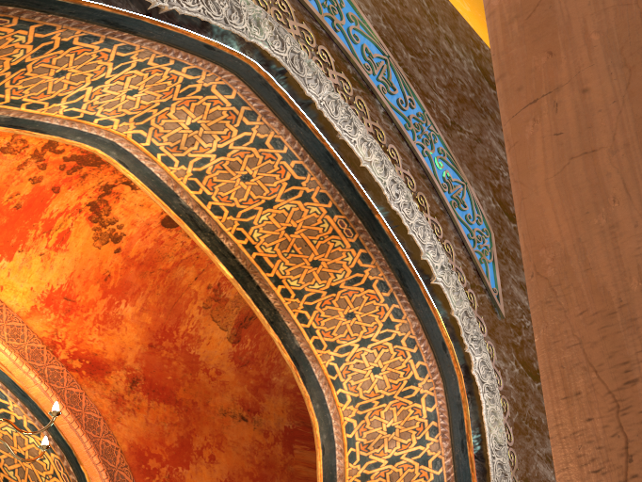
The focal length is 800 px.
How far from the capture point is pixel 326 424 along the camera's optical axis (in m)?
5.27

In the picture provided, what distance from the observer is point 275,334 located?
17.5 feet

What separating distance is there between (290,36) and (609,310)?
12.1 feet

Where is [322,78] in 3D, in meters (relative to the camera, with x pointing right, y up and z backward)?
(0.01, 0.85, -4.43)

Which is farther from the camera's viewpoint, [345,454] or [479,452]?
[345,454]

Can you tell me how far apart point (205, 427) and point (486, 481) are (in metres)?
3.57

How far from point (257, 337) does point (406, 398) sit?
3.31 m

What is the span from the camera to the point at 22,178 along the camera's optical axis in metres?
6.30

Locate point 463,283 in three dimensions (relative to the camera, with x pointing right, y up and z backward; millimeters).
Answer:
(911, -271, -5159)

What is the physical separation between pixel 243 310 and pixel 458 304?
3.42 metres

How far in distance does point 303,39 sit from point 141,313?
3.36 m

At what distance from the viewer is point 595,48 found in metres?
1.01

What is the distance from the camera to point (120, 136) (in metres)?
4.69

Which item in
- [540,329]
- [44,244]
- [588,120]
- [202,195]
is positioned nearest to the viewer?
[540,329]

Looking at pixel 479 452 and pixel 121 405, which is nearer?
pixel 479 452

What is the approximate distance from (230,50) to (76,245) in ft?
10.3

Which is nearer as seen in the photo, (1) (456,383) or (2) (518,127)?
(2) (518,127)

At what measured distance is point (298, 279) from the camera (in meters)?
5.06

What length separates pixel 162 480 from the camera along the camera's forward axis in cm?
693

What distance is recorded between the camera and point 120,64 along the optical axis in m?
4.03

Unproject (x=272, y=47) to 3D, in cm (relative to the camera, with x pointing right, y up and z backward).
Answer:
(-23, 93, -417)

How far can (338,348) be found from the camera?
5157mm

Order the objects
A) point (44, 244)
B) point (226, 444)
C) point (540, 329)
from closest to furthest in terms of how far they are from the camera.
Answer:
point (540, 329) < point (44, 244) < point (226, 444)
